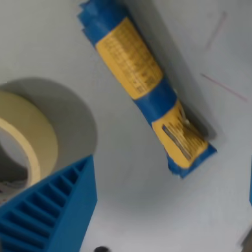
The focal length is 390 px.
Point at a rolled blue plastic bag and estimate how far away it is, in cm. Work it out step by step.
Location: (146, 84)
Opposite edges: (128, 93), (162, 71)
Apparent size = √((162 - 128)² + (93 - 71)²) = 40 px
True size ≈ 3.1 cm
Depth = focal length · true size / apparent size = 390 · 3.1 / 40 = 30.2 cm
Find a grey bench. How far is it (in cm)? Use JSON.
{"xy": [180, 207], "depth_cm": 37.2}
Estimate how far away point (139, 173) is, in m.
0.36
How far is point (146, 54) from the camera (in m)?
0.29
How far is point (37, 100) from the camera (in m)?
0.33
